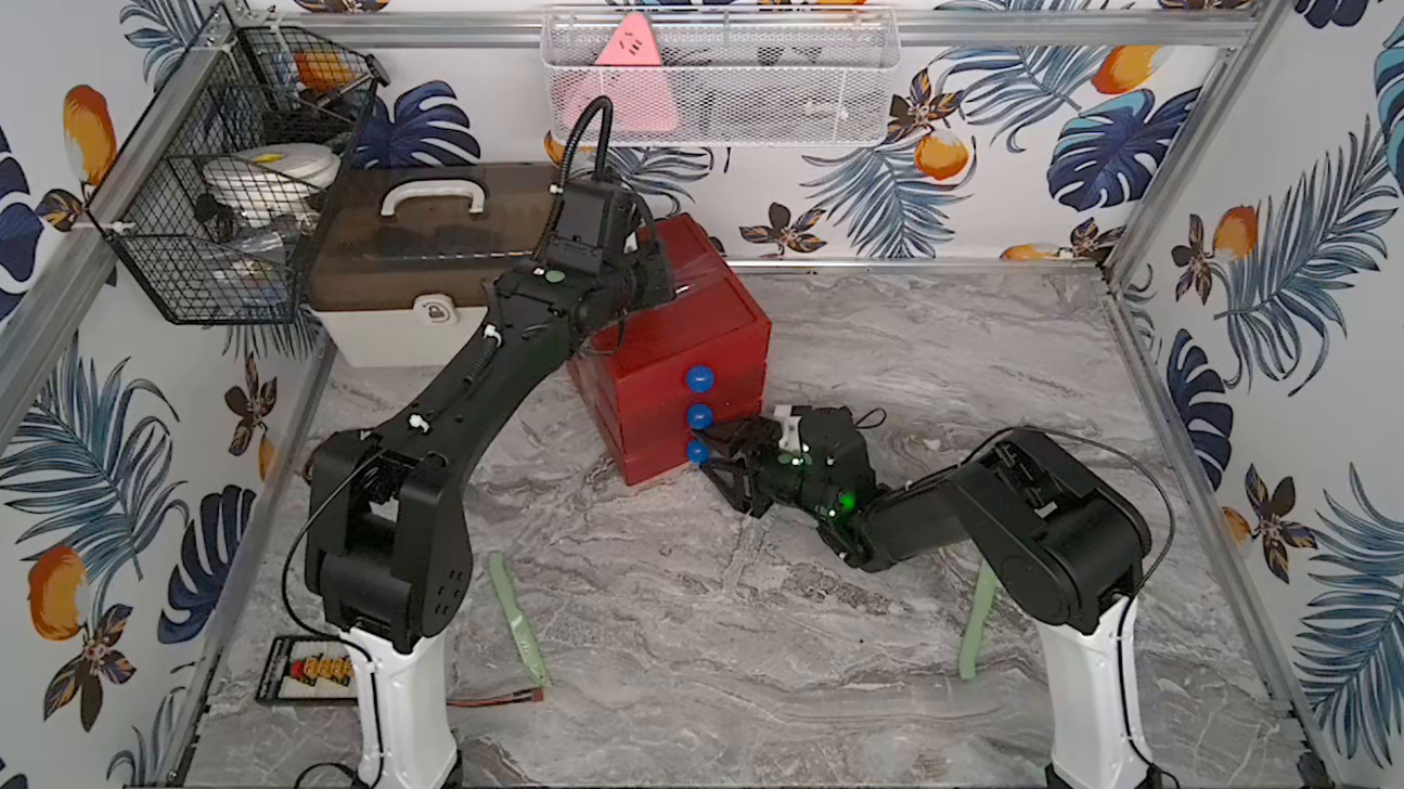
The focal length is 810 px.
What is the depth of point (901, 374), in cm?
112.0
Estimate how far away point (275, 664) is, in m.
0.85
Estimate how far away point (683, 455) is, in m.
0.98
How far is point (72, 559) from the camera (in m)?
0.72
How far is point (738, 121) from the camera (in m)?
0.92
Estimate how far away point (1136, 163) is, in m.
1.14
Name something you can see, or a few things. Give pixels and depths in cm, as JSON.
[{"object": "red top drawer blue knob", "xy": [707, 371], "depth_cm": 87.1}, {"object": "red middle drawer blue knob", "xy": [710, 405], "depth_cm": 92.7}, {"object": "brown lid white storage box", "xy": [407, 267], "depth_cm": 98.9}, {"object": "red black cable", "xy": [533, 693], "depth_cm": 84.9}, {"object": "black wire basket", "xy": [218, 211], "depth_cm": 84.8}, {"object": "white item in basket", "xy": [280, 186], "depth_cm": 81.7}]
